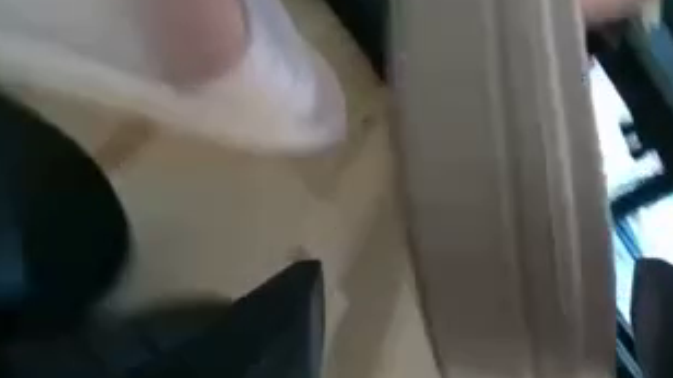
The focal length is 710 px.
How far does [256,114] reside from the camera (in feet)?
1.189

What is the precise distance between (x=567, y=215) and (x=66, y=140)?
0.728 feet

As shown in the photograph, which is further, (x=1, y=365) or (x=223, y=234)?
(x=223, y=234)

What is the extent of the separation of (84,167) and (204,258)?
0.295ft

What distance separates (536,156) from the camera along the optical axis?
82 millimetres

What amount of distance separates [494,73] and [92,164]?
0.214 m

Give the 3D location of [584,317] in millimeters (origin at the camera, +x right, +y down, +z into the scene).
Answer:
(31, 16, 87)

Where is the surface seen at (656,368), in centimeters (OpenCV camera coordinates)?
(4.3, 2.4, 9.1)

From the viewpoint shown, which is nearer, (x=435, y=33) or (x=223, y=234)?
(x=435, y=33)

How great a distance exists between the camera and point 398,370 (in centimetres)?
41.0

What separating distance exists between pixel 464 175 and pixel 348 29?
0.501 m

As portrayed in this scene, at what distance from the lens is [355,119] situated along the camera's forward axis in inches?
20.17

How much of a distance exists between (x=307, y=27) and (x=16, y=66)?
0.874 ft

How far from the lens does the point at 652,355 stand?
0.301 ft

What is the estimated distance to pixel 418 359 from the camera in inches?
16.89

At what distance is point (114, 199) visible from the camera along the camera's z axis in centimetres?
26.9

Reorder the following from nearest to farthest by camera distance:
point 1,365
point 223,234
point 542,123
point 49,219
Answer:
point 542,123 < point 1,365 < point 49,219 < point 223,234

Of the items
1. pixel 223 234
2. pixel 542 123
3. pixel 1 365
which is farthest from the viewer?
pixel 223 234

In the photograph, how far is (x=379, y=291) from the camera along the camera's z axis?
1.422 feet

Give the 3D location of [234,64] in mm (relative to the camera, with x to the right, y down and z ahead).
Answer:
(-48, -60, 349)

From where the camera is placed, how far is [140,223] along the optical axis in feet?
1.044

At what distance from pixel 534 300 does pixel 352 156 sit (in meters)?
0.398

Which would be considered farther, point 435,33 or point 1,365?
point 1,365
